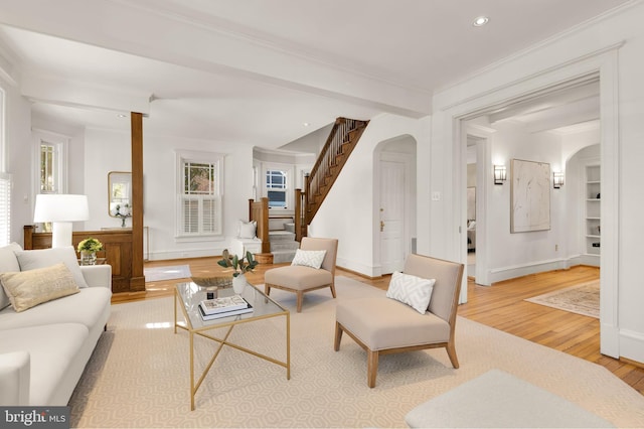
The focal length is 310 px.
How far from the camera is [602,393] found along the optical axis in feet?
6.82

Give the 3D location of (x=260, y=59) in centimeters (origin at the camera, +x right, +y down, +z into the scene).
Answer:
(-59, -148, 301)

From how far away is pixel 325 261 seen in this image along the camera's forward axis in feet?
13.7

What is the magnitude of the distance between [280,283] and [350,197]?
8.57 feet

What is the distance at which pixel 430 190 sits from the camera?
4305 millimetres

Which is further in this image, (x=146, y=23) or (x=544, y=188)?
(x=544, y=188)

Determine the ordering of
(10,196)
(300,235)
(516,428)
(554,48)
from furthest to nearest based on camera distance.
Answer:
(300,235) → (10,196) → (554,48) → (516,428)

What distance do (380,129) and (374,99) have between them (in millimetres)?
1480

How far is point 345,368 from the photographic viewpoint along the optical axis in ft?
7.76

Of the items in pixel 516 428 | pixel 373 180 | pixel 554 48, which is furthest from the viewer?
pixel 373 180

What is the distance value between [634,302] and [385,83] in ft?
10.5

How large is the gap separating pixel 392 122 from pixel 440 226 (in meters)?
1.86

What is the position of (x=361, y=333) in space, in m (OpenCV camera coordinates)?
(0.29, 0.86, 2.26)

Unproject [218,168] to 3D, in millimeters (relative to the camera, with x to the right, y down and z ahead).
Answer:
(-2483, -1102, 7539)

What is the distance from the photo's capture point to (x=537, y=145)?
570cm

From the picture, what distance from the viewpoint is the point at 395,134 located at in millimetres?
4902

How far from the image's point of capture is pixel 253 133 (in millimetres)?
6711

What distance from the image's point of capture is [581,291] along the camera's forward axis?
4.57 m

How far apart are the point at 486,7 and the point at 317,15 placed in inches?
54.2

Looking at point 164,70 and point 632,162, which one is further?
point 164,70

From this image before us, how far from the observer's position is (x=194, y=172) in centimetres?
734

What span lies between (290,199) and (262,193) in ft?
2.77

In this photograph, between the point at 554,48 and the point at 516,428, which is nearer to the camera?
the point at 516,428
